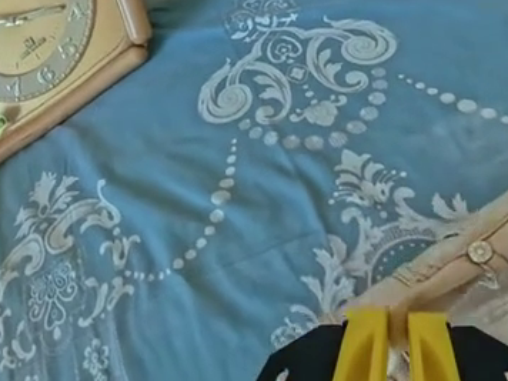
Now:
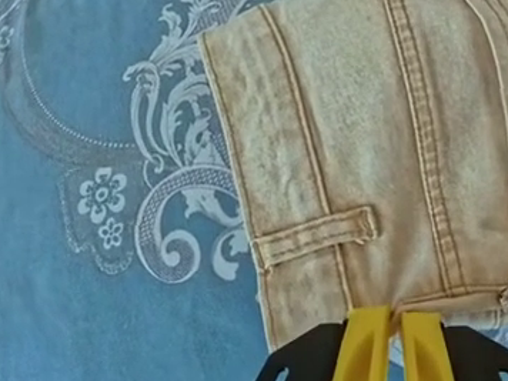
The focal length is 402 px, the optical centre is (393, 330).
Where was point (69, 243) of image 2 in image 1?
out of view
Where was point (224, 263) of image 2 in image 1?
out of view
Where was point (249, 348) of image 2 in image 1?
out of view
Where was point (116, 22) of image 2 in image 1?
out of view
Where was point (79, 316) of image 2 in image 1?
out of view
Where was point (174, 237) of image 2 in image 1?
out of view
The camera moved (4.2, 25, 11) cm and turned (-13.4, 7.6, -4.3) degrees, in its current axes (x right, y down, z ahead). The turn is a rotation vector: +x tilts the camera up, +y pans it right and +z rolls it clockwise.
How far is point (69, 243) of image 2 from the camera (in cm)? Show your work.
In image 1: out of view, so can't triangulate
Depth ~ 25.9 cm
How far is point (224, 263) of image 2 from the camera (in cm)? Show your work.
In image 1: out of view, so can't triangulate
Depth ~ 26.6 cm
